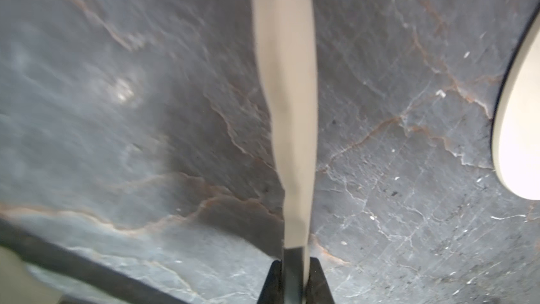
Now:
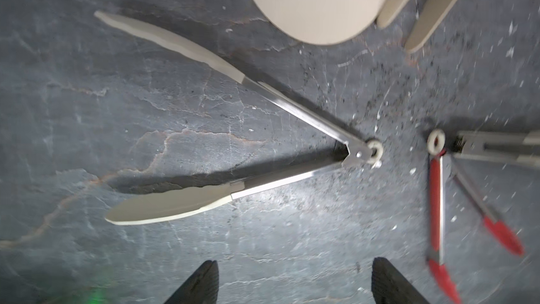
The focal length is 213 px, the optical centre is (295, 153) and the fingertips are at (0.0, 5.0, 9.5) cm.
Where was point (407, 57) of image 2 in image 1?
out of view
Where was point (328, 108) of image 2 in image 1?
[440, 256]
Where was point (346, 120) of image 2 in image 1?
[443, 274]
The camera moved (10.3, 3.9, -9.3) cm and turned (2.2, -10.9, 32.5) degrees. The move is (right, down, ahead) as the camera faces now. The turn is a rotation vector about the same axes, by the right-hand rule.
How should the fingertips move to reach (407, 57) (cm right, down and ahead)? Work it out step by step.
In image 1: out of view, so can't triangulate
Depth ≈ 21.3 cm
Right of the camera ≈ 11.2 cm
Down from the camera ≈ -8.9 cm
Offset = (right, down, depth) - fingertips = (11.2, -8.9, 21.3) - (0.0, 5.0, 9.5) = (11.2, -13.9, 11.8) cm
Between the fingers? no
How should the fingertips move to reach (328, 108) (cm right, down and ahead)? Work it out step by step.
In image 1: (440, 256)
Lens distortion: small
With the camera's turn undone = (440, 256) rotated by (-2.2, 10.9, -32.5) degrees = (556, 160)
Parallax in x = 556 - 328 = 228 px
Pixels from centre = 556 - 295 = 261 px
Depth = (focal length · move right - pixels from centre · move ahead) / parallax = (213 · 10.3 - 261 · (-9.3)) / 228 = (2193.9 - (-2427.3)) / 228 = 4621.2 / 228 = 20.3 cm
Right of the camera ≈ 3.2 cm
Down from the camera ≈ -3.9 cm
Offset = (right, down, depth) - fingertips = (3.2, -3.9, 20.3) - (0.0, 5.0, 9.5) = (3.2, -8.9, 10.8) cm
Between the fingers? no
